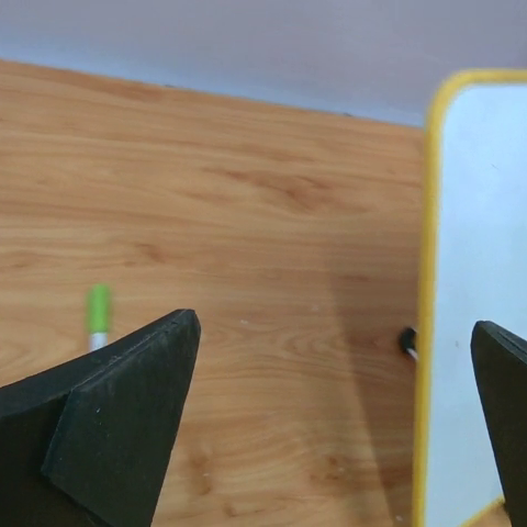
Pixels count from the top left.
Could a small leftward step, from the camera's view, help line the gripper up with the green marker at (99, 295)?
yes
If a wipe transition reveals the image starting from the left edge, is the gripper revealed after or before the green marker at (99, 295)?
after
